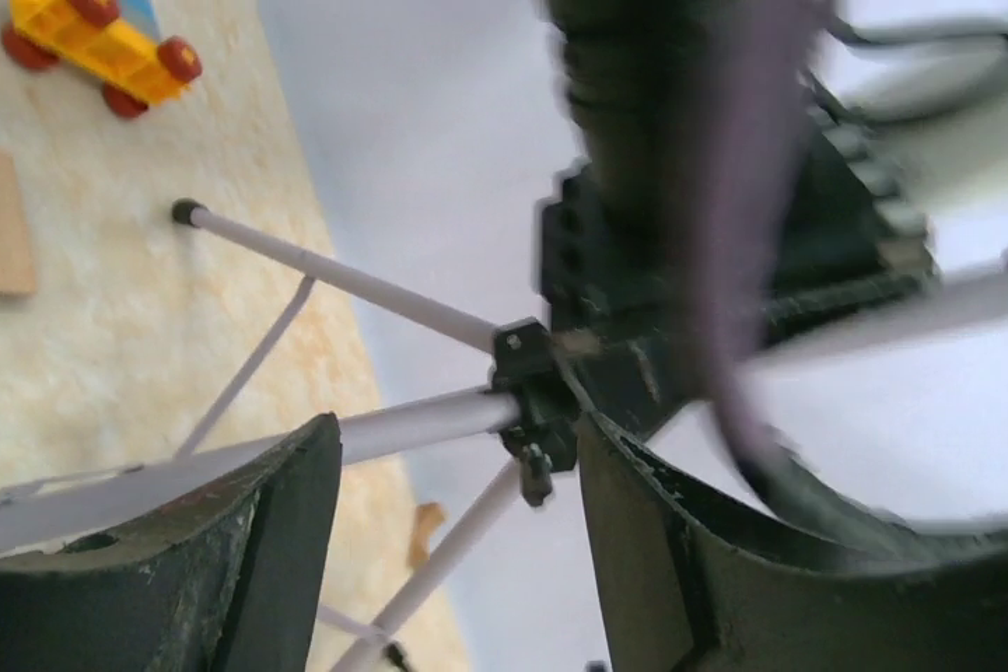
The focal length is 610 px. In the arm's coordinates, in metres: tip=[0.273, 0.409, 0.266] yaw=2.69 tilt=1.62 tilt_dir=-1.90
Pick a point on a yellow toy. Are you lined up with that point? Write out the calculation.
Yellow toy: pixel (88, 34)
Going straight down, the gripper lands: left of the picture
Error right in the picture ≈ -0.099 m (measured in the arm's xy plane; from this camera angle, the point appears right of the landing spot)
Error up in the picture ≈ 0.273 m
Picture right, in the arm's axes = (cos(yaw), sin(yaw)) = (cos(2.69), sin(2.69)) = (-0.900, 0.436)
Picture up, in the arm's axes = (-sin(yaw), cos(yaw)) = (-0.436, -0.900)
Move = error right · picture right + error up · picture up = -0.099 · (-0.900, 0.436) + 0.273 · (-0.436, -0.900) = (-0.030, -0.289) m
Target = tip + move = (0.273, 0.409) + (-0.030, -0.289) = (0.243, 0.120) m
Length of the move = √((-0.030)² + (-0.289)²) = 0.291 m
Lined up (within 0.02 m)? 0.291 ≥ 0.02, so no
